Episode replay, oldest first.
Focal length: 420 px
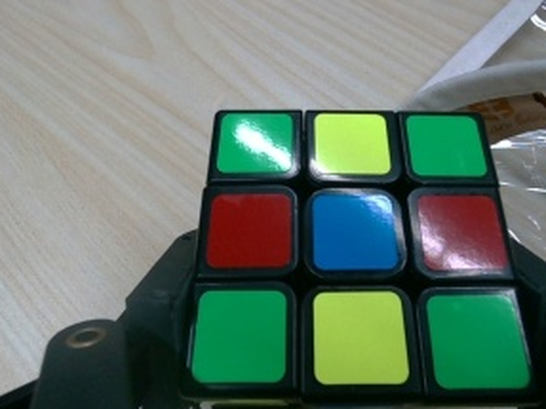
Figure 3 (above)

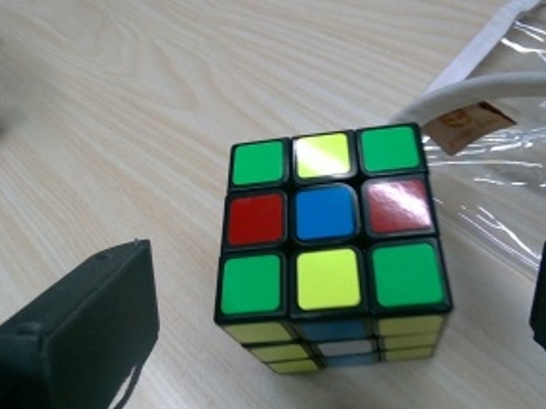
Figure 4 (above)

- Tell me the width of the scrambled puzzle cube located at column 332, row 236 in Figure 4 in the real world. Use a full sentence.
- The true width of the scrambled puzzle cube located at column 332, row 236 in Figure 4 is 5.4 centimeters.
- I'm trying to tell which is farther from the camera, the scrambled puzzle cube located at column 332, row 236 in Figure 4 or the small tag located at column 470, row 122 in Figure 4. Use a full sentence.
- Between the small tag located at column 470, row 122 in Figure 4 and the scrambled puzzle cube located at column 332, row 236 in Figure 4, the one that lies farther from the camera is the small tag.
